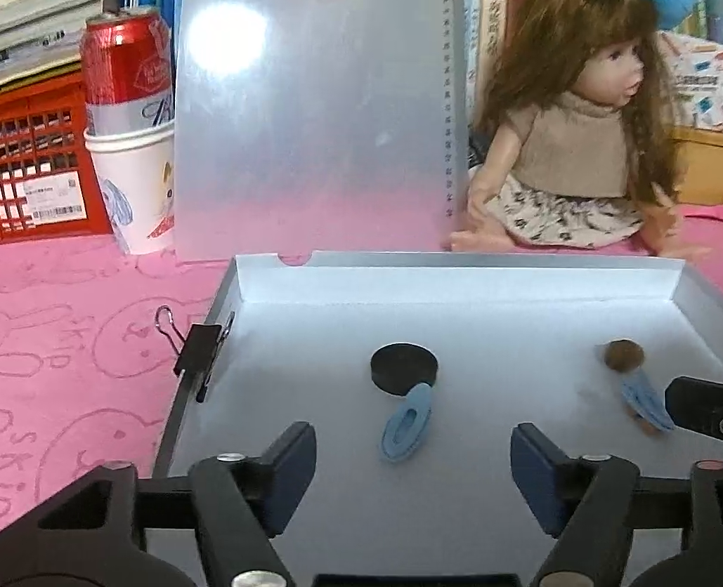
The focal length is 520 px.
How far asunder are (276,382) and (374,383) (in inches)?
1.92

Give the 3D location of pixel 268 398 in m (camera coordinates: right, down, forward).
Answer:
(-0.045, 0.050, 0.246)

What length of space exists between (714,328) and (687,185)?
10.52 inches

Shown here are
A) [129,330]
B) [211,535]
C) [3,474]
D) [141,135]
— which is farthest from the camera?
[141,135]

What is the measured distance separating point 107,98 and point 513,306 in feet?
0.998

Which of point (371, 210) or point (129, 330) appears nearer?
point (129, 330)

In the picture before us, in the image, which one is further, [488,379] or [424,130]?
[424,130]

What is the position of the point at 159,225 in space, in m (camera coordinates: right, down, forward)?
(-0.156, -0.053, 0.380)

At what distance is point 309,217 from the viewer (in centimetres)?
38.5

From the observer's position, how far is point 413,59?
1.252ft

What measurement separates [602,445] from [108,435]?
0.235 meters

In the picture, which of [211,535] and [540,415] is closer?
[211,535]

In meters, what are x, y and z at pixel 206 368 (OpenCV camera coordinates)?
(-0.070, 0.033, 0.226)

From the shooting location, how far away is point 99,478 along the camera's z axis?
0.283 ft

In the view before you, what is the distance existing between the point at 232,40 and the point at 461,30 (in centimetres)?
18.0

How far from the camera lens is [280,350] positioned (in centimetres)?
27.6

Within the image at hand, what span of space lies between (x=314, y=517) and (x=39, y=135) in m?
0.392

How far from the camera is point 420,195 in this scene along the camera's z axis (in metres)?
0.393

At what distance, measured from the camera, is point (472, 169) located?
1.325 feet

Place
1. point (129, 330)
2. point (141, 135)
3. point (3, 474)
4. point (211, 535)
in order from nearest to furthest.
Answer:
point (211, 535)
point (3, 474)
point (129, 330)
point (141, 135)

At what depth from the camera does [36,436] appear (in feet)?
0.728

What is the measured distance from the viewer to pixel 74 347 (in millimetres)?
284

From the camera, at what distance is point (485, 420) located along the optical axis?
23.6 centimetres
